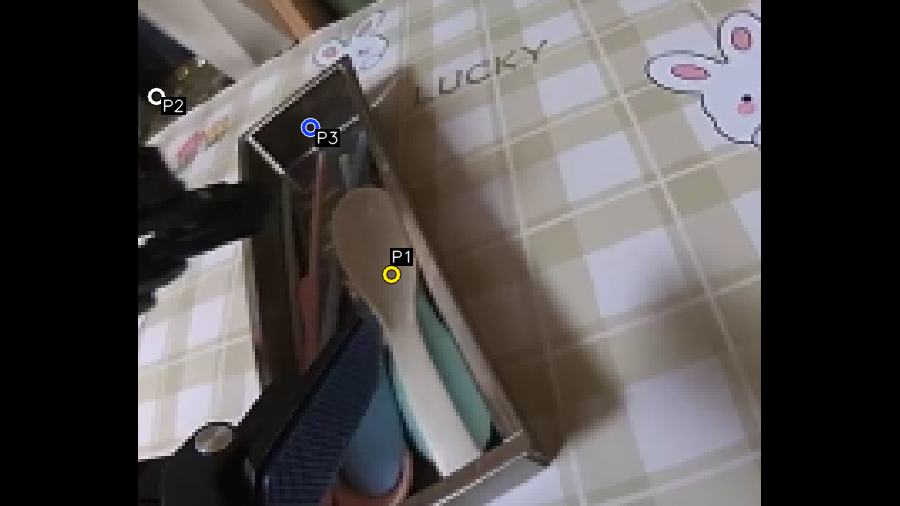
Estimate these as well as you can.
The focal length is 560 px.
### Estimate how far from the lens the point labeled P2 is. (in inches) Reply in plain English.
Looks like 29.4 inches.

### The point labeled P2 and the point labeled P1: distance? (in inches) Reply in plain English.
Just about 27.6 inches.

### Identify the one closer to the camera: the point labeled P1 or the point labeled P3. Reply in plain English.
The point labeled P1 is closer to the camera.

